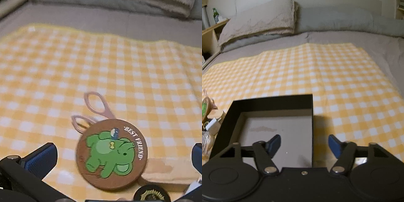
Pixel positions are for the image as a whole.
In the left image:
Can I get the width of the round frog coaster at pixel x=111, y=154? I need it in millimetres.
96

Depth of the round frog coaster at pixel x=111, y=154 from the viewer? I need it in millimetres.
256

